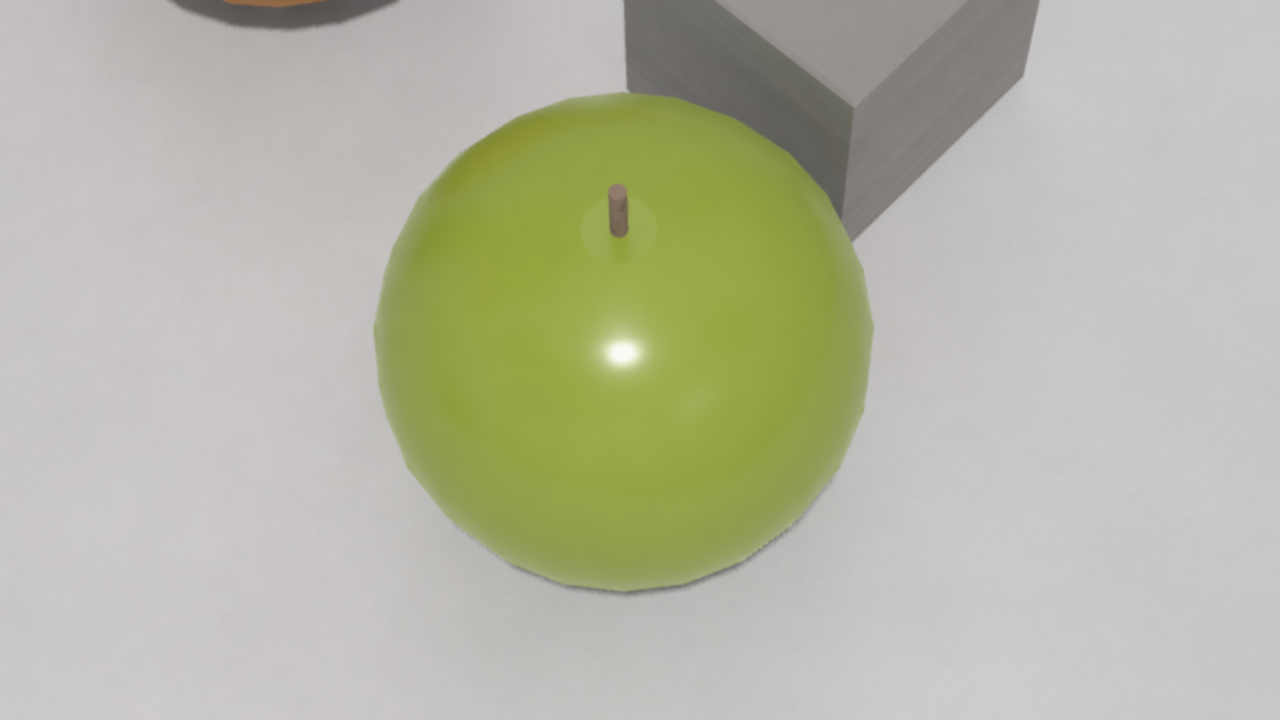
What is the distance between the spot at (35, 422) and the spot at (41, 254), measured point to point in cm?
The real-world distance between the spot at (35, 422) and the spot at (41, 254) is approximately 3cm.

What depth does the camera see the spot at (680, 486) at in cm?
The distance between the lens and the spot at (680, 486) is 36cm.

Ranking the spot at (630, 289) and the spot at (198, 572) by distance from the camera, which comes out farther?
Between the spot at (630, 289) and the spot at (198, 572), the greater distance from the camera belongs to the spot at (198, 572).

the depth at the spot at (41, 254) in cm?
The spot at (41, 254) has a depth from the camera of 43cm.

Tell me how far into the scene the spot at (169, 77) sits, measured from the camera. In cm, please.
The range from the camera to the spot at (169, 77) is 45cm.

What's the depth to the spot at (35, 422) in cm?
From the lens, the spot at (35, 422) is about 42cm away.

